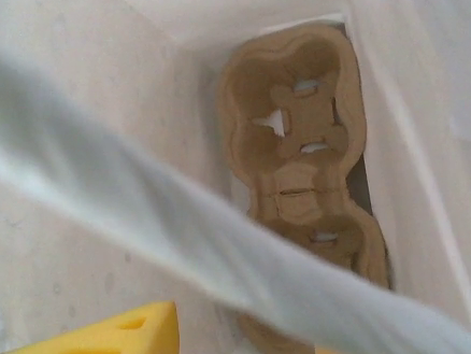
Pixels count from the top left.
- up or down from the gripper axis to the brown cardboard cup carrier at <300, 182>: down
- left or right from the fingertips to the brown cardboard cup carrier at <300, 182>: right
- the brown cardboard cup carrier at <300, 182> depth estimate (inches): 10.9
